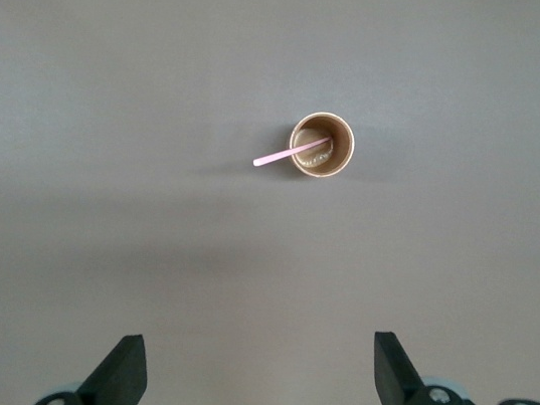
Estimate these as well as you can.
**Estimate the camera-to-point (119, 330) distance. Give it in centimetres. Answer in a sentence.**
It's about 63.7 cm away.

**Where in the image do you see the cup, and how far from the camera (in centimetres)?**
(325, 148), 57.2 cm

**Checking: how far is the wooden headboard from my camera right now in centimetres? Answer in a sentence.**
I can't spot any wooden headboard.

